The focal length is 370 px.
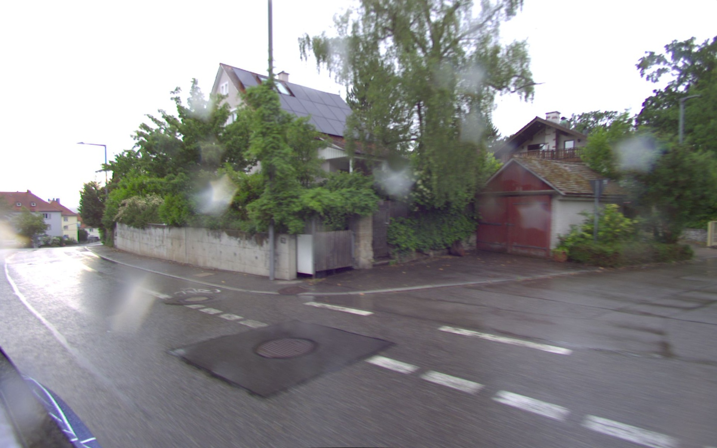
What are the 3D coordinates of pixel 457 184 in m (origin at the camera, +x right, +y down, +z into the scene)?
(3.12, -1.12, 11.10)

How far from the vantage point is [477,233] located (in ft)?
52.1

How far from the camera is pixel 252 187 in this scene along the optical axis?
12.8 meters

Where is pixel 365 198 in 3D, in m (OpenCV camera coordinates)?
(0.35, -0.64, 10.16)

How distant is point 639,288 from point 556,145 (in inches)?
1402

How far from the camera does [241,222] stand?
1214cm

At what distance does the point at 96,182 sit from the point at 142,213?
57.7ft

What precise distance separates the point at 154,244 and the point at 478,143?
1474cm

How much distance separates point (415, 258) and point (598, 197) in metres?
6.42

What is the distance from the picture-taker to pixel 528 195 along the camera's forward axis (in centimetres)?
1382

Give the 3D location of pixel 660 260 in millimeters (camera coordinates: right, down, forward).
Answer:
(10895, 1300, 13180)

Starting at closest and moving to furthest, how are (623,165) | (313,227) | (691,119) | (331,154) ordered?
(313,227)
(623,165)
(331,154)
(691,119)

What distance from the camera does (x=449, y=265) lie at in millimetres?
11415

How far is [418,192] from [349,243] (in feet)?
11.6

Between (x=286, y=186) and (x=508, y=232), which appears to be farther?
(x=508, y=232)

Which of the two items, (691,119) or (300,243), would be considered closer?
(300,243)

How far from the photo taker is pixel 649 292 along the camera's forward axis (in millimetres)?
7537

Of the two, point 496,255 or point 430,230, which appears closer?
point 430,230

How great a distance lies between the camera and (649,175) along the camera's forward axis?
44.4 feet

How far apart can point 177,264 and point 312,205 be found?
859 cm

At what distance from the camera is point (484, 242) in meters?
15.6

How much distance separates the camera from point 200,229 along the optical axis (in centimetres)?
1344

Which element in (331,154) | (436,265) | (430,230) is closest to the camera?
(436,265)
